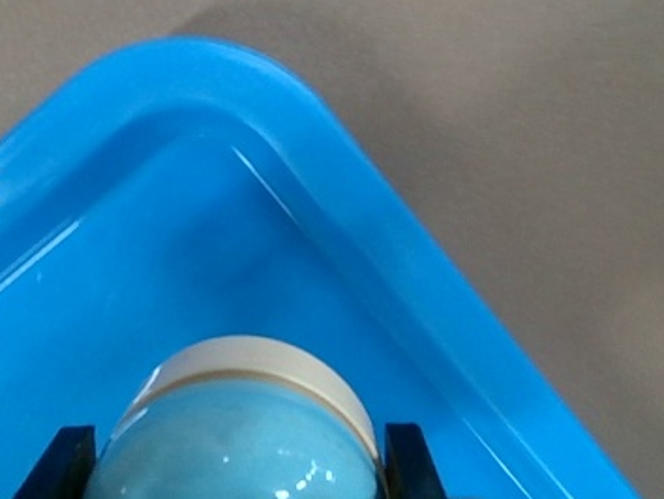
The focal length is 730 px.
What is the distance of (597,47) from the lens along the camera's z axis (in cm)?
17.8

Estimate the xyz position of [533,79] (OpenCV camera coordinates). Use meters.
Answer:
(0.049, -0.042, 0.179)

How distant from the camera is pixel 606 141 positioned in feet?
0.607

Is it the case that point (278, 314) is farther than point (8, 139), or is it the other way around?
point (278, 314)

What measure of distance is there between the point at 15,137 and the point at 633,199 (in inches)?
5.86

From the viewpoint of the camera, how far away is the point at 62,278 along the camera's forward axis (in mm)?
180

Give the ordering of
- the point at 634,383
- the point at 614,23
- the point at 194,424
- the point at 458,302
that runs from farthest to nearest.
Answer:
the point at 634,383, the point at 614,23, the point at 458,302, the point at 194,424

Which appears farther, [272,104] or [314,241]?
[314,241]

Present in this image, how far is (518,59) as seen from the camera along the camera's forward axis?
177 mm

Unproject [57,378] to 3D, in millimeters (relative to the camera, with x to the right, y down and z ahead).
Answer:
(-72, 34, 189)

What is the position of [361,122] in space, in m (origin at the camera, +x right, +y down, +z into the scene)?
(0.007, -0.031, 0.178)

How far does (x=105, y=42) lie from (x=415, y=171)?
82 mm

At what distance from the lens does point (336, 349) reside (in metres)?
0.191

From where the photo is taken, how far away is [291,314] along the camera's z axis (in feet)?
0.616

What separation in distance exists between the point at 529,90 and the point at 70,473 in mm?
134

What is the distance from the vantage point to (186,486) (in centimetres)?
12.3

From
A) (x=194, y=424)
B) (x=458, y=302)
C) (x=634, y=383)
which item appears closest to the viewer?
(x=194, y=424)

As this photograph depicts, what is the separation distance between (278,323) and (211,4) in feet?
0.266

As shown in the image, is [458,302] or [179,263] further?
[179,263]

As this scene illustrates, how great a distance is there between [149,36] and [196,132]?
26 millimetres

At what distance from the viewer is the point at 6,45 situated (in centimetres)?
16.6

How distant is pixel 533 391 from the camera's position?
6.46 inches

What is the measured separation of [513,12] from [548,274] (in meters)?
0.068
